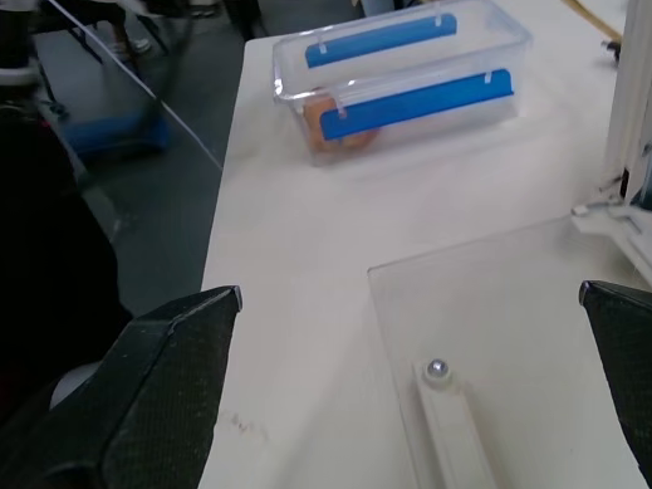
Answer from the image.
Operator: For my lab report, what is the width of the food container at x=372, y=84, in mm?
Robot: Approximately 184 millimeters
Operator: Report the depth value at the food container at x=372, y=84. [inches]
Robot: Approximately 14.3 inches
